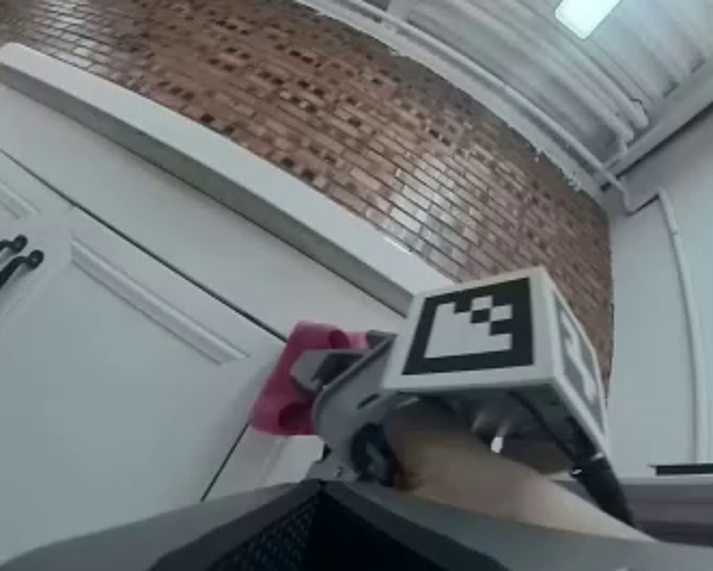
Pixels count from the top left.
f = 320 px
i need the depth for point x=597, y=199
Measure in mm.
Approximately 1866 mm.
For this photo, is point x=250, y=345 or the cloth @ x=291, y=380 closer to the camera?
That would be the cloth @ x=291, y=380.
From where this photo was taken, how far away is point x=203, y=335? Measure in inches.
Point x=203, y=335 sits about 10.8 in away.
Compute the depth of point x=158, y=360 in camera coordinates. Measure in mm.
254 mm or so.
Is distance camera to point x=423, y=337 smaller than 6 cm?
no
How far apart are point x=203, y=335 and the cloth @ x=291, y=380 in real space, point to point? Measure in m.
It comes to 0.107 m.
